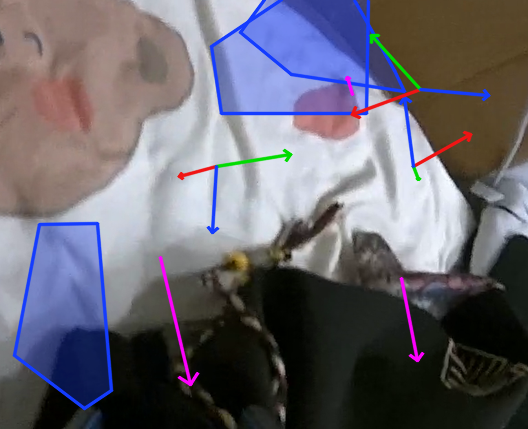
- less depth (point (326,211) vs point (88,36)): Point (88,36)
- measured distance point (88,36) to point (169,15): 6.5 cm
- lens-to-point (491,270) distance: 45.5 cm
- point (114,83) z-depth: 26.6 cm
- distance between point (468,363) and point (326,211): 15.2 cm
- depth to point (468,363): 33.9 cm
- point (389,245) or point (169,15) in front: Point (169,15)
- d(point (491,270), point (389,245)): 15.2 cm
